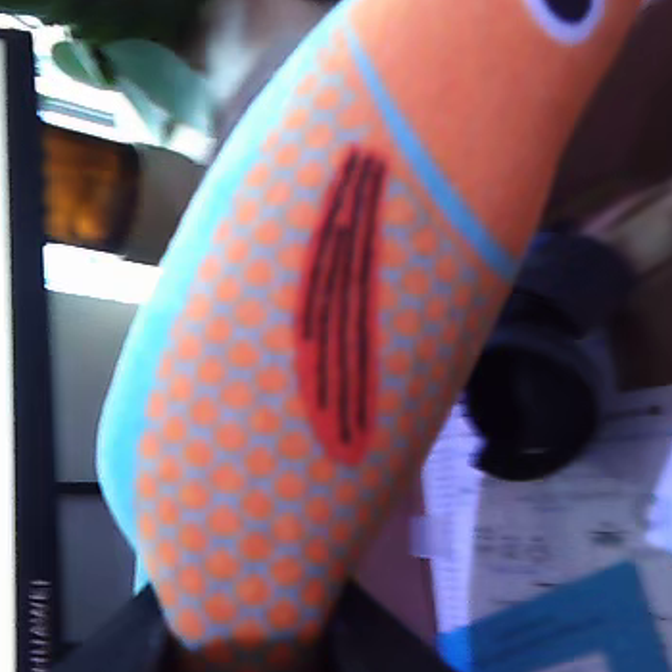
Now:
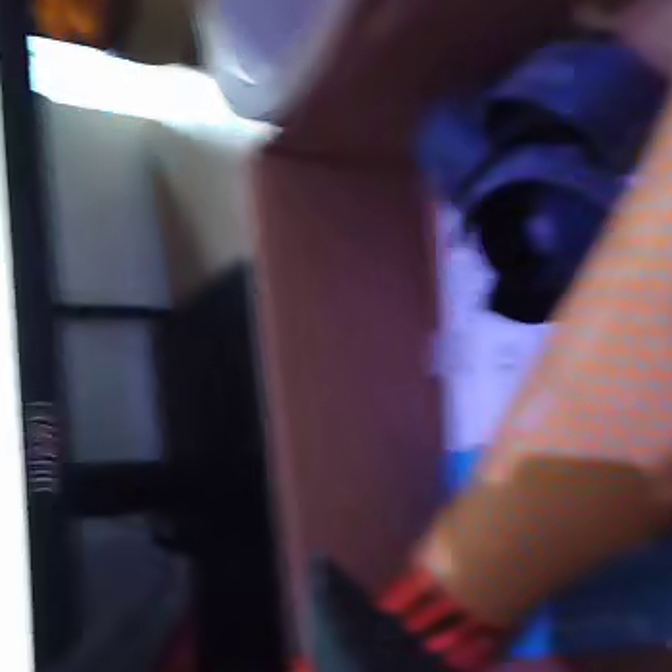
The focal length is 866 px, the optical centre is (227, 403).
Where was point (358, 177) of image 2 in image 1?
hidden
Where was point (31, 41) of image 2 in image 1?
[44, 248]
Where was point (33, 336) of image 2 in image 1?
[34, 516]
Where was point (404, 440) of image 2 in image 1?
hidden
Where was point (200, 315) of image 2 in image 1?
hidden
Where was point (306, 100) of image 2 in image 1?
hidden
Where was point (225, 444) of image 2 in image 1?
hidden
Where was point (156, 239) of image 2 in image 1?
hidden
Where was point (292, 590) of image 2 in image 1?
out of view
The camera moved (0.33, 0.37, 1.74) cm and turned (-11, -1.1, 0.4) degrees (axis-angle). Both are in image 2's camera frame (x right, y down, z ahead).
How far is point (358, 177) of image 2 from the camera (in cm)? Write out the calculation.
Same point in image 1: hidden, so can't triangulate
Depth ≈ 27.9 cm
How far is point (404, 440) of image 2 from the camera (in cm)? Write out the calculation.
Same point in image 1: hidden, so can't triangulate
Depth ≈ 27.4 cm
